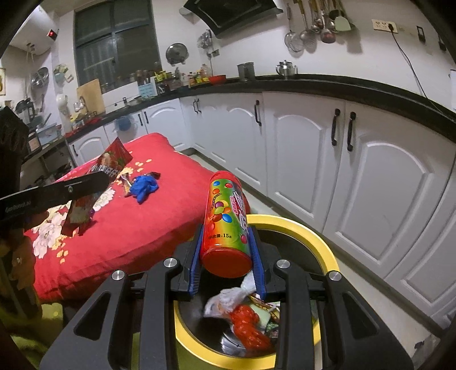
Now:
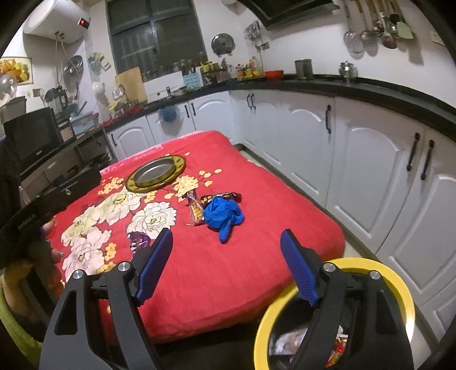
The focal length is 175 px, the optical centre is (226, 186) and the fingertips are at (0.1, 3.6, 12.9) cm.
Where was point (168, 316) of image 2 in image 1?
[97, 257]
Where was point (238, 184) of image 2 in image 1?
[162, 168]
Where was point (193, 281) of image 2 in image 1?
[116, 233]
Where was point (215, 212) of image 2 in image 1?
[136, 183]
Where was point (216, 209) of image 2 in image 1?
[137, 182]
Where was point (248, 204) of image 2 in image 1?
[164, 179]
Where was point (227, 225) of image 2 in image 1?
[143, 191]
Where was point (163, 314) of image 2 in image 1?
[94, 256]
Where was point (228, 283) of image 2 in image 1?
[138, 230]
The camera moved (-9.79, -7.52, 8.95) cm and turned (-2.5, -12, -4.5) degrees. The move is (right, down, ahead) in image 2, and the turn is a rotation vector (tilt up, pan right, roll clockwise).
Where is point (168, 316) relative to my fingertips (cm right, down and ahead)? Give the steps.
Match in image 1: (97, 257)
Lens distortion: too large to triangulate
Depth ~ 17.2 cm
Right of the camera ~ -7.7 cm
Down from the camera ~ 16.9 cm
Offset = (right, down, depth) - fingertips = (-7.7, 16.9, 17.2) - (0.1, 3.6, 12.9) = (-7.8, 13.3, 4.3) cm
Between the fingers? no
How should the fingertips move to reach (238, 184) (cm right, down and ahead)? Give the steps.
Match in image 1: (162, 168)
Lens distortion: too large to triangulate
Depth ~ 36.9 cm
Right of the camera ~ 2.4 cm
Down from the camera ~ -0.6 cm
Offset = (right, down, depth) - fingertips = (2.4, -0.6, 36.9) - (0.1, 3.6, 12.9) = (2.3, -4.2, 24.0) cm
Between the fingers? no
